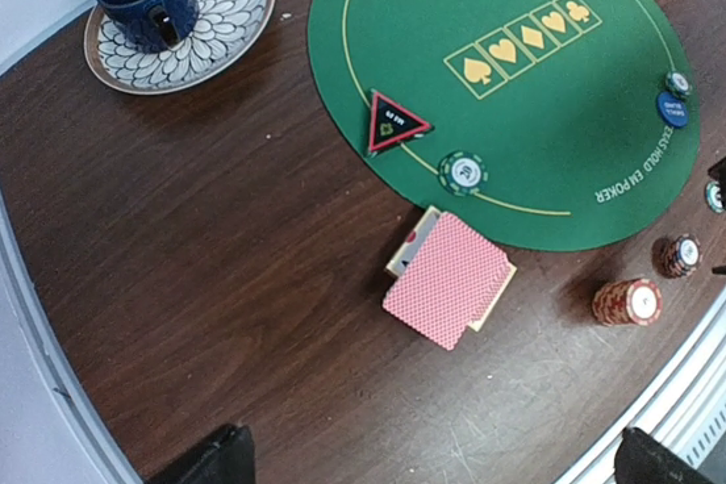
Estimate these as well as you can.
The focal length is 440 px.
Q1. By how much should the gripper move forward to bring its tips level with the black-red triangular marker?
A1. 329 millimetres

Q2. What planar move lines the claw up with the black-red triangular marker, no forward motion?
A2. Left 32 millimetres / up 12 millimetres

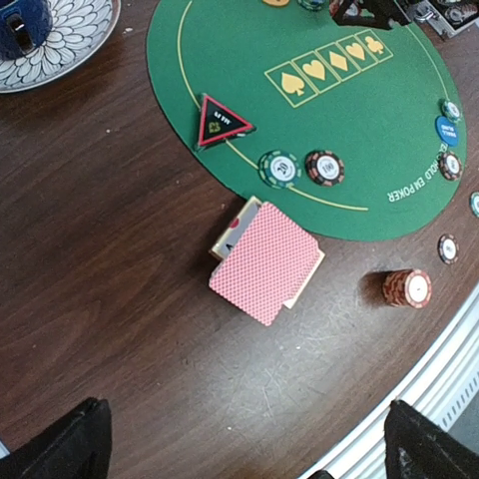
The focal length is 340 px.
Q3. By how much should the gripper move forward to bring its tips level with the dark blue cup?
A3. 212 millimetres

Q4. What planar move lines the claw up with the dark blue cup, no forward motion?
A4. Left 215 millimetres / up 186 millimetres

